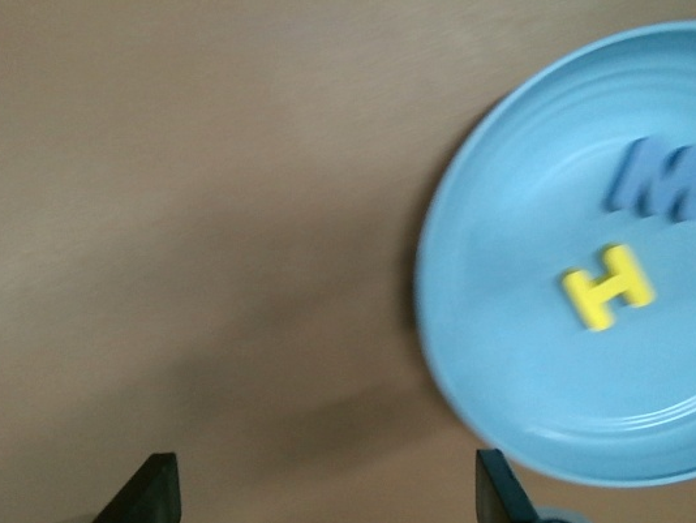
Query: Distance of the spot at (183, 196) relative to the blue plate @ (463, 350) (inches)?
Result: 5.7 inches
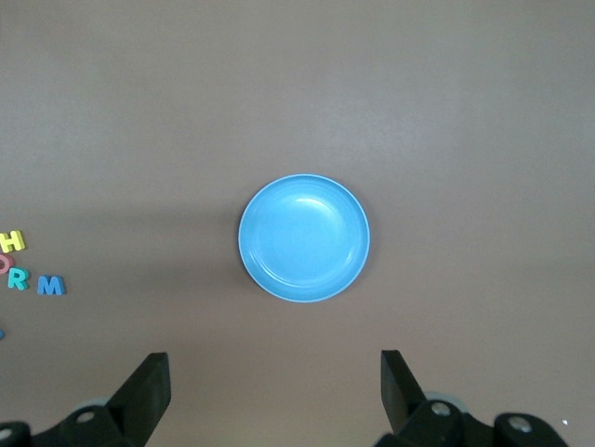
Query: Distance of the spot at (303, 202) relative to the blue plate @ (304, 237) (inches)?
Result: 2.2 inches
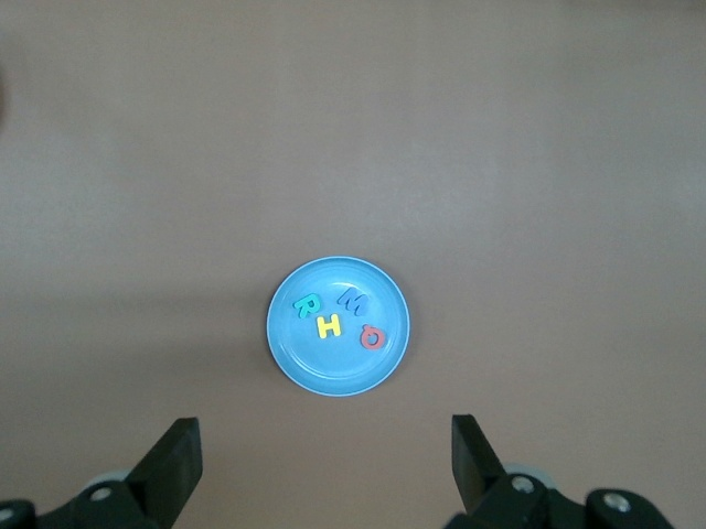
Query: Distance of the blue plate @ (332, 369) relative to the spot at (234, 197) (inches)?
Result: 11.1 inches
